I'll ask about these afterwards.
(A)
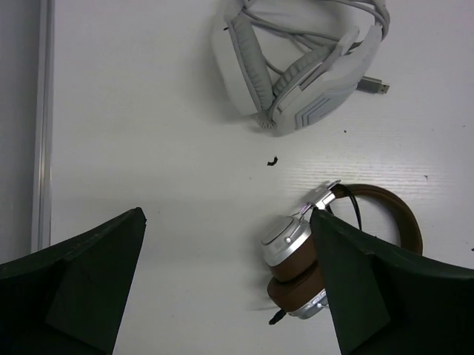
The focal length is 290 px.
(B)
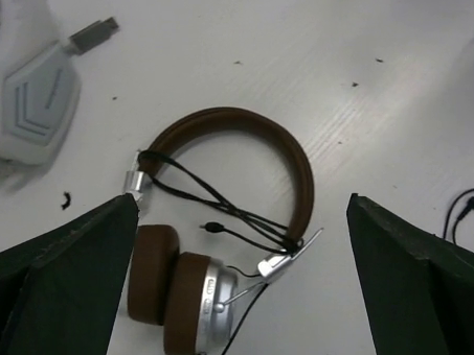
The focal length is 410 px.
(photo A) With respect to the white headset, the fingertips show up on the left side of the frame.
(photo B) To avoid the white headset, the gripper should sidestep right.
